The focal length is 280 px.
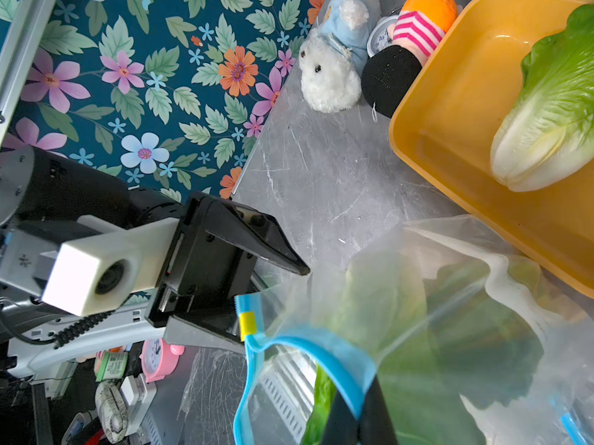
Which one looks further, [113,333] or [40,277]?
[113,333]

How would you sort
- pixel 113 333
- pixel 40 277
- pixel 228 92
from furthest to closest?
pixel 228 92 → pixel 113 333 → pixel 40 277

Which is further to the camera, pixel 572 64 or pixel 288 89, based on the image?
pixel 288 89

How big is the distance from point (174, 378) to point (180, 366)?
0.116ft

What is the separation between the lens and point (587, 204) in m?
0.273

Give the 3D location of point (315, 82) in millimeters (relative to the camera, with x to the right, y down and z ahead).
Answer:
(38, -232, 502)

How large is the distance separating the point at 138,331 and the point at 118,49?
18.42 inches

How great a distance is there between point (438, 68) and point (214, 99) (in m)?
0.514

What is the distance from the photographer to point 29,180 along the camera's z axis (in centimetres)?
19.4

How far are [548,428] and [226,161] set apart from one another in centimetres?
79.1

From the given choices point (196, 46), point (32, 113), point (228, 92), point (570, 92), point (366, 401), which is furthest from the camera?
point (228, 92)

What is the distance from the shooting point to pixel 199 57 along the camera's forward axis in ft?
2.141

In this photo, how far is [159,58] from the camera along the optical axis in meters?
0.622

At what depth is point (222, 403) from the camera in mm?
642

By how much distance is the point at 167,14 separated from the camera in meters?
0.594

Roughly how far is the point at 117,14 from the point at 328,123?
1.322 ft

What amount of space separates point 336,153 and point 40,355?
1.673ft

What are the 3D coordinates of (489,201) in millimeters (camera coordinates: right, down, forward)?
(267, -27, 349)

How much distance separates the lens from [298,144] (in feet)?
2.084

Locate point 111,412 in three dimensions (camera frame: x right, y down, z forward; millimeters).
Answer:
(-447, 441, 801)

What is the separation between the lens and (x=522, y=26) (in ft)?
1.075

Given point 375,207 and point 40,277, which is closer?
point 40,277

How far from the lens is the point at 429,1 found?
360 millimetres
